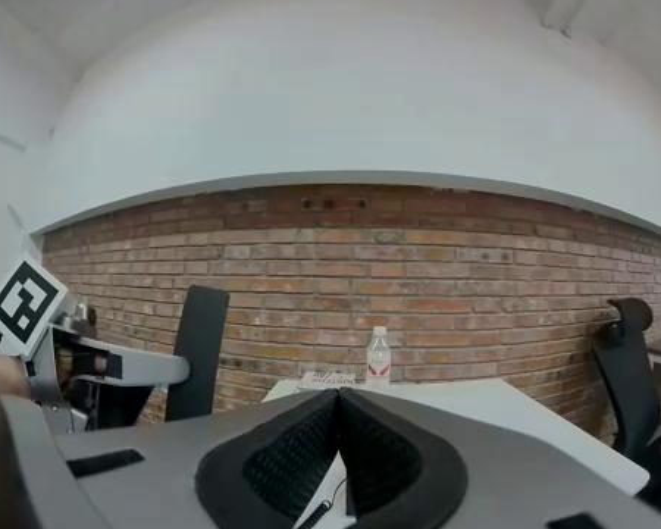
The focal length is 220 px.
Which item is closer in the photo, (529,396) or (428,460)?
(428,460)

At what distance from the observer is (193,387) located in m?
0.179

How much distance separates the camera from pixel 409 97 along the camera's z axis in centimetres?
65.2

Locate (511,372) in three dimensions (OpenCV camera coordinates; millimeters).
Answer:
(682, 396, 633)

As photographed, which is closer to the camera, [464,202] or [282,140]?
[282,140]

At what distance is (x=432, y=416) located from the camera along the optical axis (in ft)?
0.218

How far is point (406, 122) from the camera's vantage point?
0.642 m

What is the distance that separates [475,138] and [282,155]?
0.635 meters

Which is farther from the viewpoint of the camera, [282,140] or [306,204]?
[306,204]

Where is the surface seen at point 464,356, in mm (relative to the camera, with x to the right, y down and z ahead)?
(473, 318, 667)

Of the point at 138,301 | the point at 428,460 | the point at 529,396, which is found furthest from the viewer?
the point at 138,301

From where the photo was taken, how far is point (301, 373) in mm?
728

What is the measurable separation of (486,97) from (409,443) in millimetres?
1057

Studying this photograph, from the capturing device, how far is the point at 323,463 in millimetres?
76

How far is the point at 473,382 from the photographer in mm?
637

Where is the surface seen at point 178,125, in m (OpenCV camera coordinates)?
(-0.613, -0.570, 0.731)

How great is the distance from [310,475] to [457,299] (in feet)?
2.536

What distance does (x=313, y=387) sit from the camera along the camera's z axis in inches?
23.65

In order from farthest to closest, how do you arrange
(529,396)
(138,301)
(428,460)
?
(138,301)
(529,396)
(428,460)

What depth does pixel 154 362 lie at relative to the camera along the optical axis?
153 millimetres

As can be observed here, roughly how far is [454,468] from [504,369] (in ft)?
3.031

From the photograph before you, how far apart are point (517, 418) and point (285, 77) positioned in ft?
4.312

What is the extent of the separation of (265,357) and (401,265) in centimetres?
58.7
